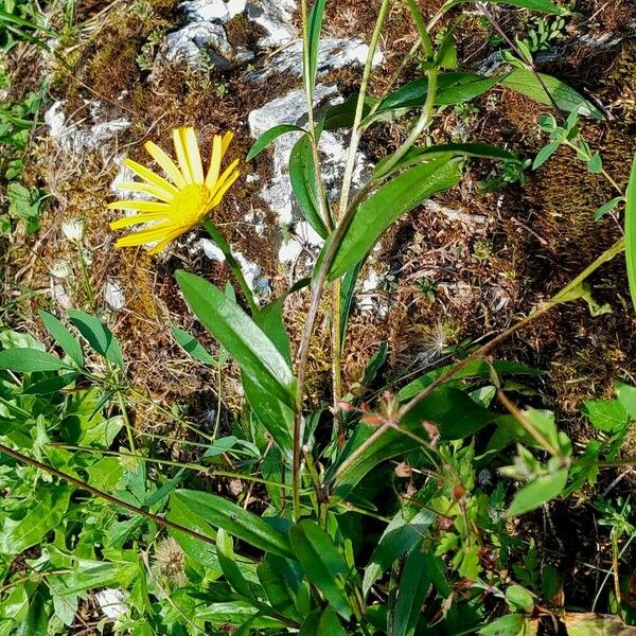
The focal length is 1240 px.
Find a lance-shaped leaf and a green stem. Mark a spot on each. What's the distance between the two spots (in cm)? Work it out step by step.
Lance-shaped leaf: at (445, 152), depth ≈ 42.0 cm
Green stem: at (480, 355), depth ≈ 42.7 cm
Difference in the image plane ≈ 7.0 cm
Depth difference = 42.7 − 42.0 = 0.7 cm
Distance = √(difference in the image plane² + depth difference²) = √(7.0² + 0.7²) = 7.0 cm
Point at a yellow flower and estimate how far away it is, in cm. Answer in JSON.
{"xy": [174, 191], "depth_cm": 53.1}
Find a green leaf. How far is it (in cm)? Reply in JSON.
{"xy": [395, 442], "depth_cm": 46.0}
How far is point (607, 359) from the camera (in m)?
0.55
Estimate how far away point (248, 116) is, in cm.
67.0
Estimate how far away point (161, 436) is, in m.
0.65
